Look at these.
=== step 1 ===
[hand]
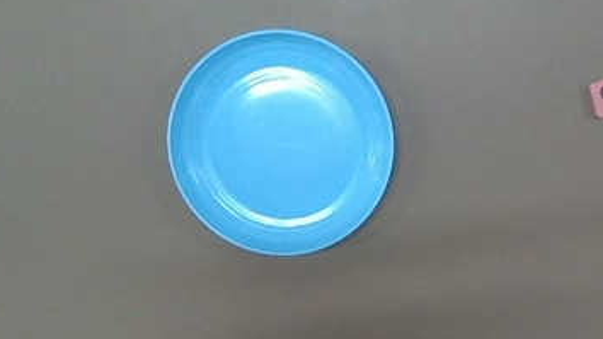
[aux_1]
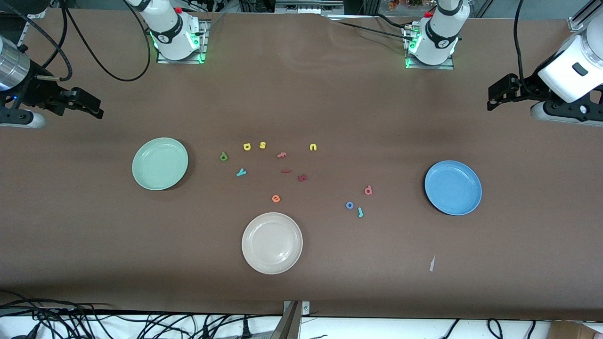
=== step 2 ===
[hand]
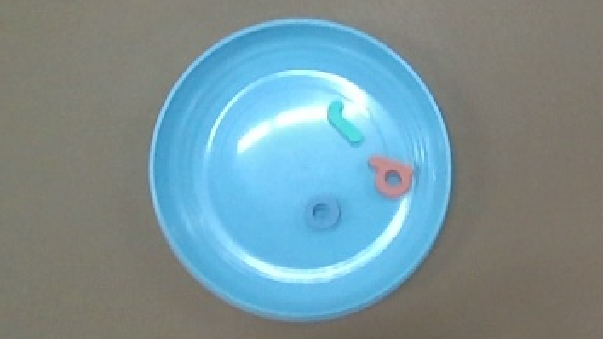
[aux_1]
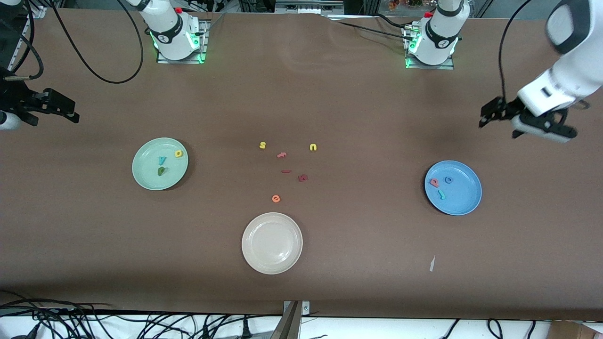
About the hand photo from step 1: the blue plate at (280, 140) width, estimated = 19.9 centimeters
